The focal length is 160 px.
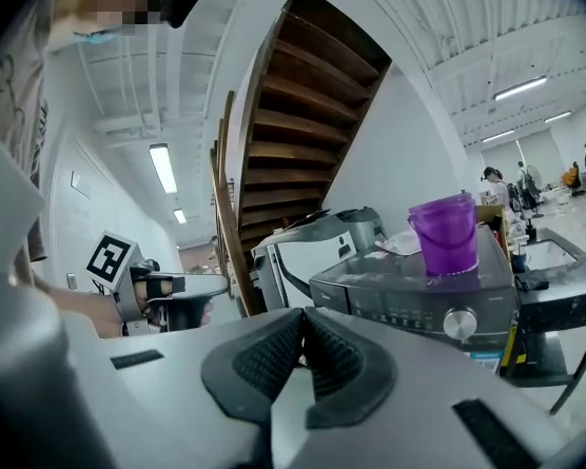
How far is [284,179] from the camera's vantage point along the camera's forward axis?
1.63 m

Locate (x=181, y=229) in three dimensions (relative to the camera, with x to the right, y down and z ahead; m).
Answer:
(-3.246, -0.142, 4.202)

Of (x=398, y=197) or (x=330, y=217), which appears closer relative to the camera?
(x=330, y=217)

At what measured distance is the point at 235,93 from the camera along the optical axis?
1079 mm

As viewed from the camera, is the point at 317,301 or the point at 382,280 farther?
the point at 317,301

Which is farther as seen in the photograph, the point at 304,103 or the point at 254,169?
the point at 254,169

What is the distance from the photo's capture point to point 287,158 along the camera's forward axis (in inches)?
56.80

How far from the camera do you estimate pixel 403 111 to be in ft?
3.56

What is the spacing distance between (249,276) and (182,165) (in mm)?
2056

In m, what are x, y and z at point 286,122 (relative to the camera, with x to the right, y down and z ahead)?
(-0.072, -0.937, 1.177)

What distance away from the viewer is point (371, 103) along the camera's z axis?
4.242 ft

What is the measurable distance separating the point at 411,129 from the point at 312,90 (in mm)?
981

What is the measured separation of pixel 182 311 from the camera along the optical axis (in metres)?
0.19

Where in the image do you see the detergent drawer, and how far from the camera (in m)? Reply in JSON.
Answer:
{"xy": [338, 298], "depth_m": 0.457}

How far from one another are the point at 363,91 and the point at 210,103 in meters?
1.47

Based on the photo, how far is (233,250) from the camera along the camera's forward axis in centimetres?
173.6

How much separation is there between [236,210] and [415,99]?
2117mm

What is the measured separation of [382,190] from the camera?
1.48 metres
